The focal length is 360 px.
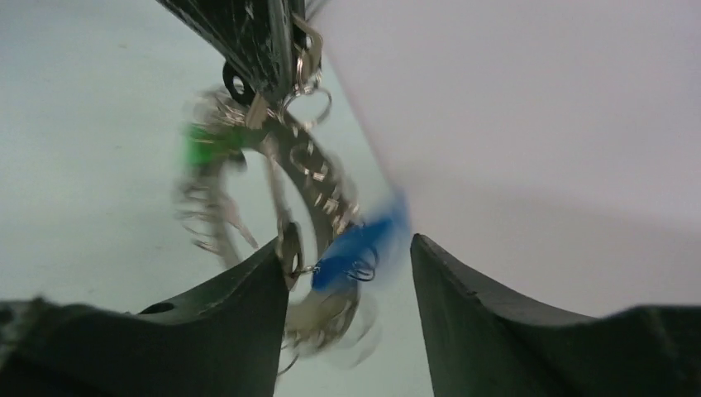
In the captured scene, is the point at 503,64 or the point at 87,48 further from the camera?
the point at 503,64

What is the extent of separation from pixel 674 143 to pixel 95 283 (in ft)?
2.44

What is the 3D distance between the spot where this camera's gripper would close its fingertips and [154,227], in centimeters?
35.8

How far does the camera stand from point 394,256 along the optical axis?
0.69 meters

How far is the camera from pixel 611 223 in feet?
1.81

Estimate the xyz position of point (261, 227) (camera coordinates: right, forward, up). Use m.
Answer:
(-0.134, 0.520, -0.041)

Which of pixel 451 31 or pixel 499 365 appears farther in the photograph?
pixel 451 31

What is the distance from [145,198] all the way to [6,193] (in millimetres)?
121

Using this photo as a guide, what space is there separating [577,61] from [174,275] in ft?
2.15

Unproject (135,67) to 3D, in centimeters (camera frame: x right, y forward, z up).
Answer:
(-30.9, 49.8, 18.8)

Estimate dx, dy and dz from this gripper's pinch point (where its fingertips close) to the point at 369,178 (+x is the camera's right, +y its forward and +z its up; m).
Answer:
(0.034, 0.609, 0.063)

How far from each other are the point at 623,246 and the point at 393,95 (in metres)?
0.50

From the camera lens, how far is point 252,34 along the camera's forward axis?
0.401ft

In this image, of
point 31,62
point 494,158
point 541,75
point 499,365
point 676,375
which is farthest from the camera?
point 494,158

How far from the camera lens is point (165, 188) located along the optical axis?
0.45 metres

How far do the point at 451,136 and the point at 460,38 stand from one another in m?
0.18

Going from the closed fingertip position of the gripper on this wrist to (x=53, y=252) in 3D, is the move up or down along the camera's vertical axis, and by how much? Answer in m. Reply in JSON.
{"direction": "down", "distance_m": 0.034}

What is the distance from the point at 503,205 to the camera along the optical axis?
65.2cm

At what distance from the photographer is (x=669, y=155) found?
0.50m

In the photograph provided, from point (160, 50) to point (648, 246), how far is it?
0.80 metres

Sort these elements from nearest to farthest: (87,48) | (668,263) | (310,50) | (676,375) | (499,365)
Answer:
(676,375) < (499,365) < (310,50) < (87,48) < (668,263)

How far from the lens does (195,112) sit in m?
0.54

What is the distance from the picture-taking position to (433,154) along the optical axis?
73.1 cm

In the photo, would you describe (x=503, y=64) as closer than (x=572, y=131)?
No

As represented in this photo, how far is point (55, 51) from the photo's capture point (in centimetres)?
43.3

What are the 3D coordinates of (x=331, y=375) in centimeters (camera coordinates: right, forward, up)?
(-3.1, 48.6, -24.1)

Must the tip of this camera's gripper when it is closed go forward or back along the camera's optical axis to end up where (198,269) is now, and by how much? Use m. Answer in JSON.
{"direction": "forward", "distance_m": 0.281}
